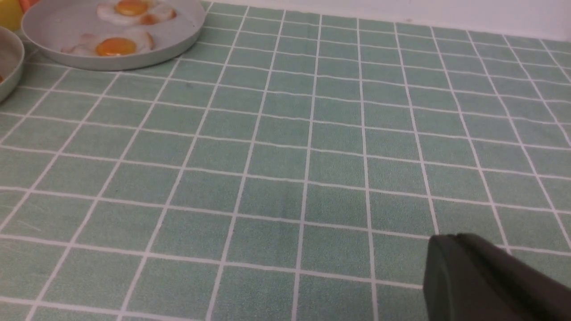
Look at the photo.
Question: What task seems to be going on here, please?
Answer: It isn't clear, as the gripper isn't holding anything in view, but it may involve the food items on the table.

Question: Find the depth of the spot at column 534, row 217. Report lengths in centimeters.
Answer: 30.2 cm

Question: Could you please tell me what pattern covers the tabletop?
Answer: A grid of pale lines

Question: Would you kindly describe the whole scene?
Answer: A greenish surface marked with pale crossing lines fills most of the view. In the top left corner there is a light-coloured dish holding what look like fried eggs, with part of another round container at the left edge. A dark, blurry shape, probably part of the gripper, shows at the lower right.

